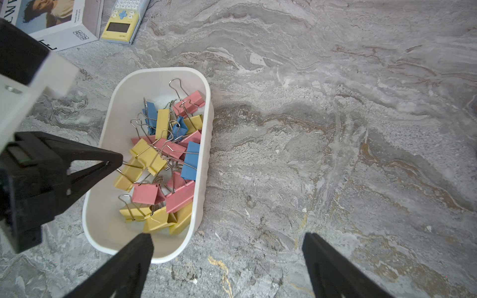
Q1. Ignoring left-right and up-down, how far ahead of the fingers along the approach axis is the pink clip at (144, 195)?
A1. 132 millimeters

Q2. Quick one: is the yellow clip at (182, 214) leftward of the tool tip? Write 1 for yes and 0 for no.
A2. 1

Q3. sideways move needed to align with the blue binder clip at (191, 160)?
A3. left by 57 millimeters

Q4. Tell me whether the jaws would still fall short of the yellow clip at (182, 214) once pushed 80 millimeters along their axis. Write 1 for yes and 0 for no.
A4. 1

Q5. how far left or right do the fingers have to go to be in line with the shallow white plastic storage box at (110, 233)
A5. left by 169 millimeters

Q6. What direction, left or right, puts the gripper in line with the pink clip at (144, 195)?
A6. left

Q7. how far do I still have to push forward to be even with the blue binder clip at (191, 160)
A7. 148 millimeters

Q8. Would a 200 millimeters advance of the TCP along its approach vector fall short of the shallow white plastic storage box at (110, 233)? Write 1 for yes and 0 for no.
A8. 0

